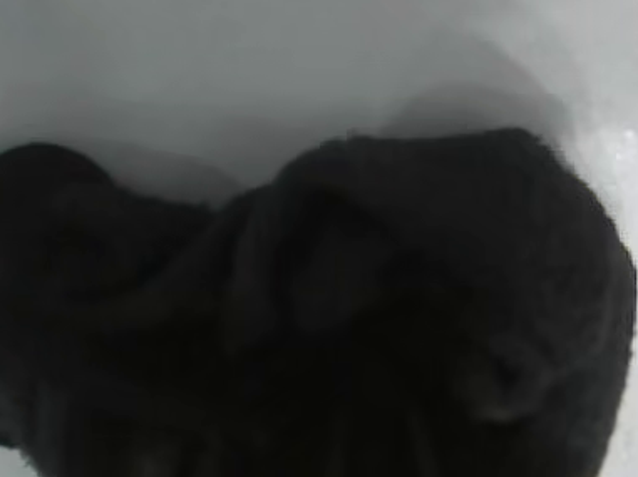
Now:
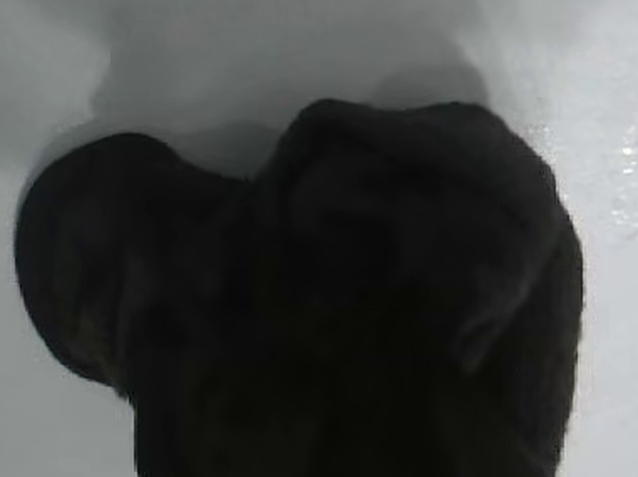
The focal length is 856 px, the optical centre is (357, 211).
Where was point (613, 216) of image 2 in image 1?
out of view
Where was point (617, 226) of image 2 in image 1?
out of view
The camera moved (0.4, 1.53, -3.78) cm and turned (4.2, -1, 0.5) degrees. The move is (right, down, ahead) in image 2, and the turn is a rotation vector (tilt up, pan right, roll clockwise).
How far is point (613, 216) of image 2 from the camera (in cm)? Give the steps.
Match in image 1: out of view, so can't triangulate
Estimated depth ~ 17.2 cm
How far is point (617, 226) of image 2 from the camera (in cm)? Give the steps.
Match in image 1: out of view, so can't triangulate
Estimated depth ~ 17.2 cm
